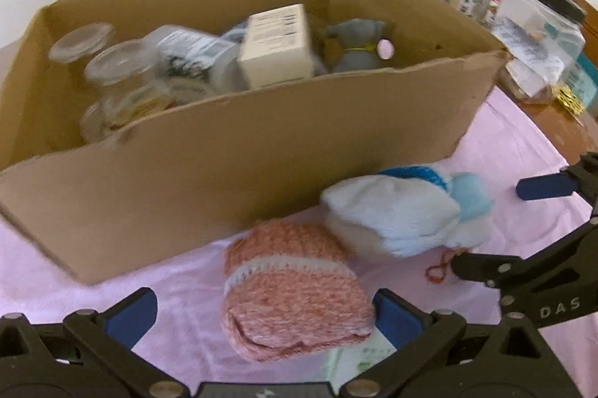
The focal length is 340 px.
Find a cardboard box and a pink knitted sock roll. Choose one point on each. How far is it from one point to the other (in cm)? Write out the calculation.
Cardboard box: pixel (187, 177), depth ≈ 13.5 cm
Pink knitted sock roll: pixel (294, 298), depth ≈ 12.3 cm
Difference across the image ≈ 6.4 cm
Depth difference = 13.5 - 12.3 = 1.2 cm
Distance = √(difference across the image² + depth difference²) = √(6.4² + 1.2²) = 6.5 cm
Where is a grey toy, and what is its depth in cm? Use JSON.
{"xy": [359, 35], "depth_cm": 22.7}
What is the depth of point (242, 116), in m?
0.12
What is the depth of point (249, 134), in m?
0.13
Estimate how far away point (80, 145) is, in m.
0.24
